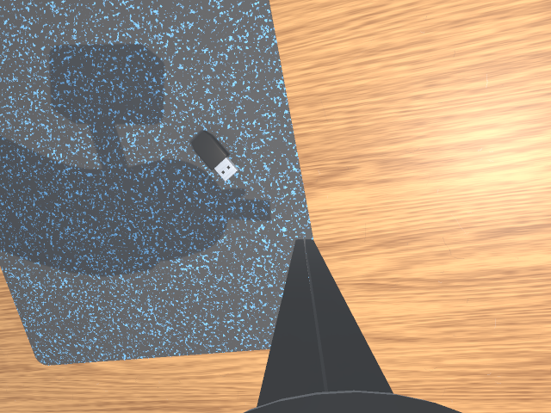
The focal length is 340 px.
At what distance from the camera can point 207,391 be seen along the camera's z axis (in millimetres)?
295

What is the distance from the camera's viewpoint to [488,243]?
8.99 inches

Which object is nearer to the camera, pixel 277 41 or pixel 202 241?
pixel 277 41

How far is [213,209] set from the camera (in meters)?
0.254

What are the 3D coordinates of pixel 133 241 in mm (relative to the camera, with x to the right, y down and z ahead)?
(-113, 28, 272)

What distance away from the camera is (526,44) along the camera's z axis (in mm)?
199

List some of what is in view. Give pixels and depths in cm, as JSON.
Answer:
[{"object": "USB stick", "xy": [213, 154], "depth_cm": 23.6}]

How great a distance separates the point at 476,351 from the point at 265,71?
246 mm

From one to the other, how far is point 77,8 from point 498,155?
295 mm

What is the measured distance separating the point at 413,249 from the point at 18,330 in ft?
1.151

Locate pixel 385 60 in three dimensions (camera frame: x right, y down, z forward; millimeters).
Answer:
(68, -91, 213)

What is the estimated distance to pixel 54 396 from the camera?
32.7 cm

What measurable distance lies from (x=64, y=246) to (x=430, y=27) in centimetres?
31.2

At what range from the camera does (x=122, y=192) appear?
0.263 meters

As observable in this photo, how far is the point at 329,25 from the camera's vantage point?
21.4 centimetres

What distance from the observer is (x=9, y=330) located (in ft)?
1.039

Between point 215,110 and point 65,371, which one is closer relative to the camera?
point 215,110

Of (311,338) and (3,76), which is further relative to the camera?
(3,76)
